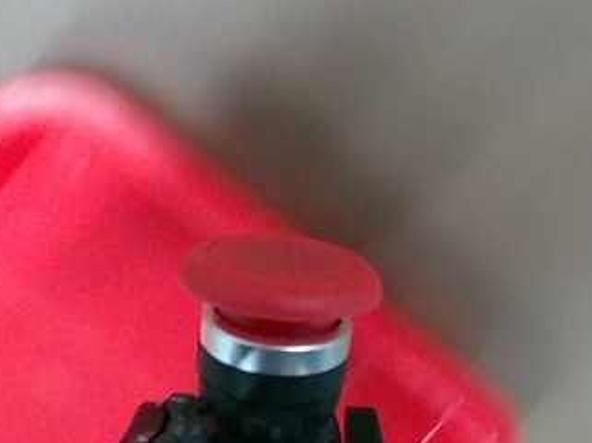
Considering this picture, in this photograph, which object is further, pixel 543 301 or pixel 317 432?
pixel 543 301

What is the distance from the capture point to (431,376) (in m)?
0.30

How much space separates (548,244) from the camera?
0.30m

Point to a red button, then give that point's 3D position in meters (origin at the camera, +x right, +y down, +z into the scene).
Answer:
[275,326], at (-0.004, 0.021, 0.142)

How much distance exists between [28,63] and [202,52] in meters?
0.06

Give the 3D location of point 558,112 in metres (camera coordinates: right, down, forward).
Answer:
(0.104, -0.043, 0.279)

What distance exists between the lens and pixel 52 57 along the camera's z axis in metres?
0.25

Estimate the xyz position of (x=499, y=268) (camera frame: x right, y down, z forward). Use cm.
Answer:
(8.6, 2.0, 30.3)

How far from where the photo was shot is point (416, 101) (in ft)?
0.89

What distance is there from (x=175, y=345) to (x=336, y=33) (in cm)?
13.8

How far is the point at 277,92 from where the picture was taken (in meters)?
0.26

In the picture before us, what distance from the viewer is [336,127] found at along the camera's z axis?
10.67 inches

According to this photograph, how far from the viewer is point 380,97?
10.58 inches

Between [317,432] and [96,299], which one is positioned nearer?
[317,432]

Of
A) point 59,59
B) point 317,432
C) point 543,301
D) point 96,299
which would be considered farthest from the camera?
point 543,301

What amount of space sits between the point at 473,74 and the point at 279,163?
0.270ft

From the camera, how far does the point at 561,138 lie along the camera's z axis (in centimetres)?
28.3

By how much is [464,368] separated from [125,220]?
0.529ft
